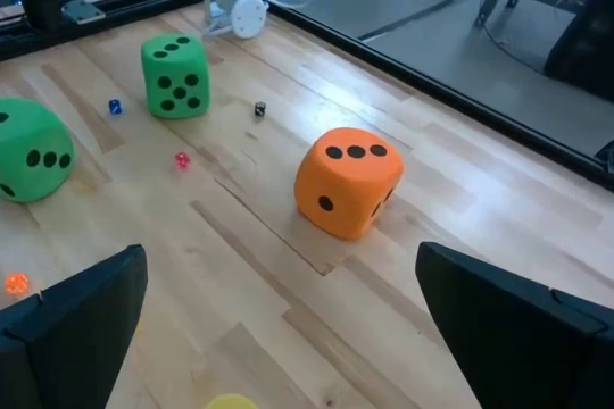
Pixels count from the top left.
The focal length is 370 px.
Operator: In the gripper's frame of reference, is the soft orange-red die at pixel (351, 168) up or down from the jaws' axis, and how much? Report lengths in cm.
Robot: Down by 3.4 cm.
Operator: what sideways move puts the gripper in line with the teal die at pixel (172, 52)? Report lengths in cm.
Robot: Left by 11.5 cm.
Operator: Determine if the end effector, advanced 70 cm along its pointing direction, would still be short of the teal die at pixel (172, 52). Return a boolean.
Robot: False
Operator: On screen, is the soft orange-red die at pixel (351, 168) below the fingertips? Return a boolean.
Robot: False.
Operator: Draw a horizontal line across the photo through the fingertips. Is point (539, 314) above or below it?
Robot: Below.
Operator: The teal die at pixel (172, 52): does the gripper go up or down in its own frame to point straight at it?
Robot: Up.
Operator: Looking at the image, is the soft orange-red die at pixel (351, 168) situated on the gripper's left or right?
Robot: Right.
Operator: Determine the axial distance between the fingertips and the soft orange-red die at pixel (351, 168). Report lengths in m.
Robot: Around 0.229 m.
